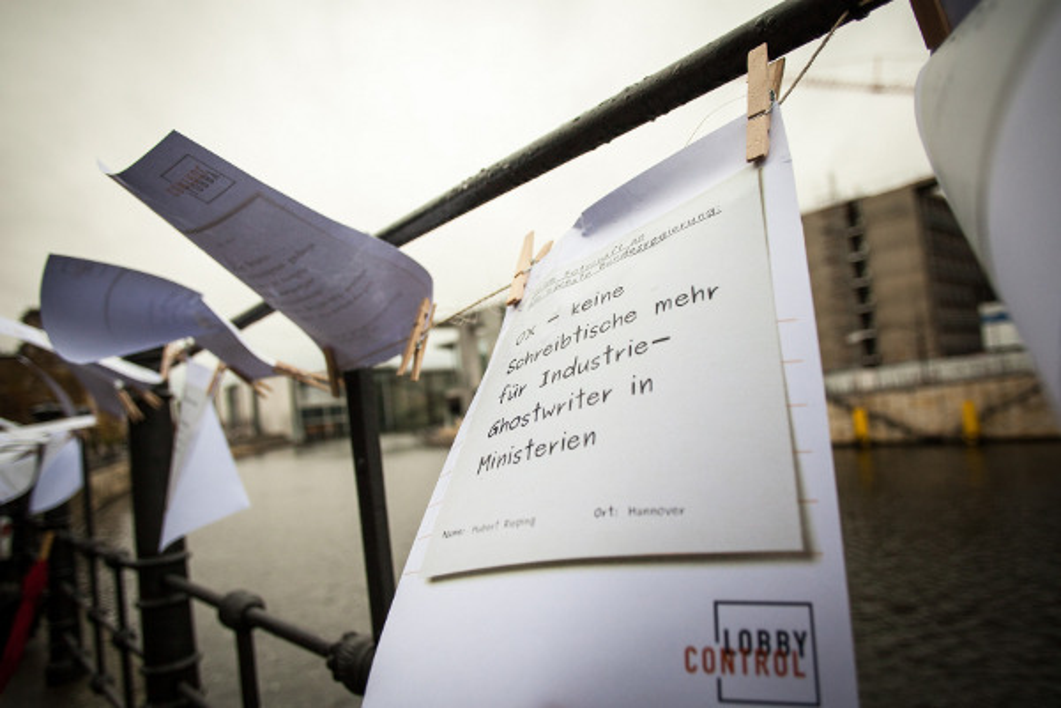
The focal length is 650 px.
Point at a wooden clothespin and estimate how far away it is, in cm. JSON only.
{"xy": [761, 100], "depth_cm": 36.3}
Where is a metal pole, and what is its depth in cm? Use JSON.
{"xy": [372, 496], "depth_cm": 66.3}
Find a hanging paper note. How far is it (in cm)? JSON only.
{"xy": [633, 406], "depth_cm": 34.2}
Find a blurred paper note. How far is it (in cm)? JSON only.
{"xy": [285, 250], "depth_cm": 49.8}
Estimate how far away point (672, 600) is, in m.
0.29
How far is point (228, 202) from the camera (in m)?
0.46
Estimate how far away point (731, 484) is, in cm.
29.9
